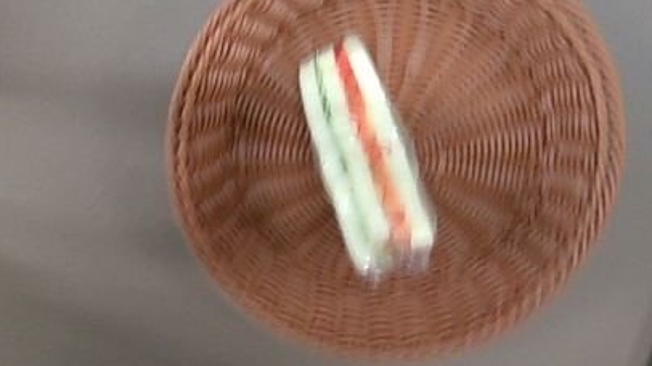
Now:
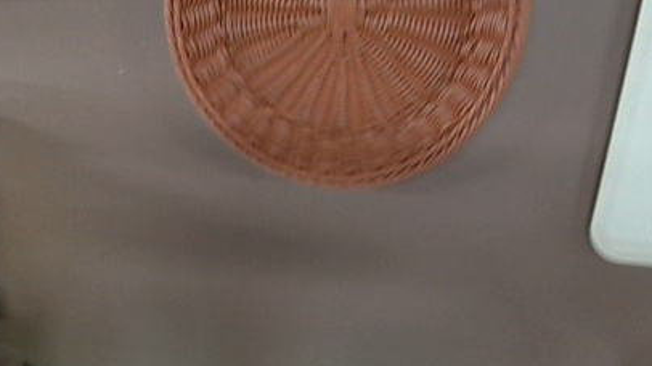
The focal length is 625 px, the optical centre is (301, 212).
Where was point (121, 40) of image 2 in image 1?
[101, 155]
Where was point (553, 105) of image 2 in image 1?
[615, 269]
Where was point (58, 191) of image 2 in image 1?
[6, 323]
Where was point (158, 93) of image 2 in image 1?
[143, 220]
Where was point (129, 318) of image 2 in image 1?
out of view
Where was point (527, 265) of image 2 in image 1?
out of view
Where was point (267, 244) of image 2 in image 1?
out of view
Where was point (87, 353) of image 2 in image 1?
out of view
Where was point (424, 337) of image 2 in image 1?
out of view
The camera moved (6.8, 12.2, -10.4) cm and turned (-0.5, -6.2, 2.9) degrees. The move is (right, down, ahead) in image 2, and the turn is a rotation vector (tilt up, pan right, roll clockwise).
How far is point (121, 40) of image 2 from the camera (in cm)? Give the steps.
Same point in image 1: (101, 155)
Lens distortion: small
Without the rotation = (101, 155) rotated by (0.5, 6.2, -2.9) degrees = (171, 159)
Disparity in y = 159 - 40 = 119 px
Pixels from centre = 159 - 212 = -53 px
Depth = (focal length × move down - pixels from centre × move ahead) / disparity = (625 × 12.2 - (-53) × (-10.4)) / 119 = (7625 - 551.2) / 119 = 7073.8 / 119 = 59.4 cm
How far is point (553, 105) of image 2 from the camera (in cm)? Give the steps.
Same point in image 1: (615, 269)
Lens distortion: small
Without the rotation = (615, 269) rotated by (0.5, 6.2, -2.9) degrees = (707, 248)
Disparity in x = 707 - 553 = 154 px
Pixels from centre = 707 - 301 = 406 px
Depth = (focal length × move right - pixels from centre × move ahead) / disparity = (625 × 6.8 - 406 × (-10.4)) / 154 = (4250 - (-4222.4)) / 154 = 8472.4 / 154 = 55.0 cm
